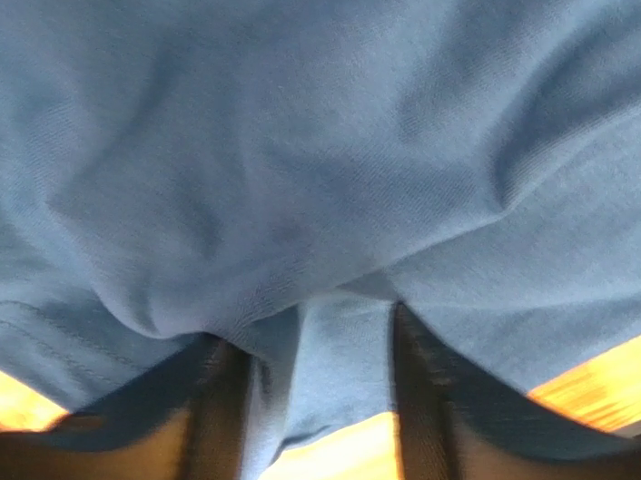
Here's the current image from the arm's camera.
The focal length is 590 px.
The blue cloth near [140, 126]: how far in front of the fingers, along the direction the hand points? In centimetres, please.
1.5 cm
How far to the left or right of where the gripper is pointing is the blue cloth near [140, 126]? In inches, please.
Left: 1.5 in
